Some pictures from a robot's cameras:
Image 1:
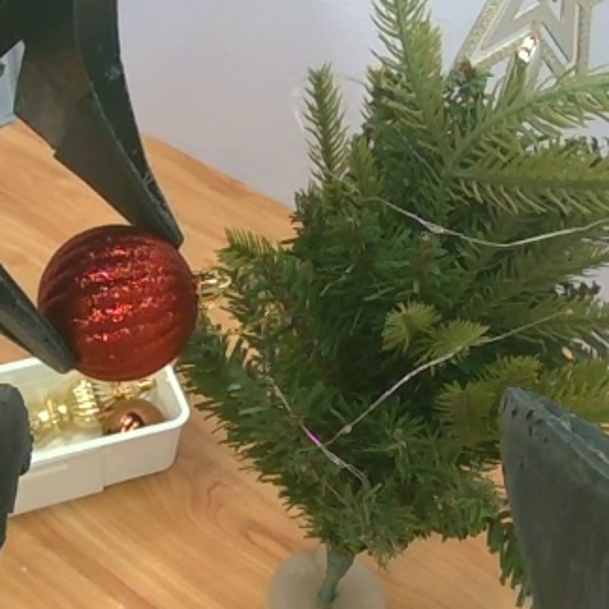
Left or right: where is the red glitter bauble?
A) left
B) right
A)
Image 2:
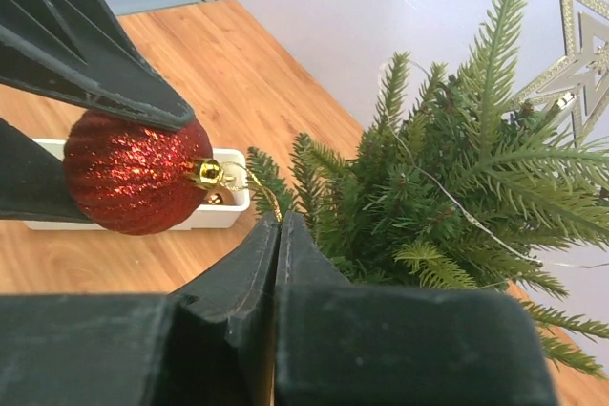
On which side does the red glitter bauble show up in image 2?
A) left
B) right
A)
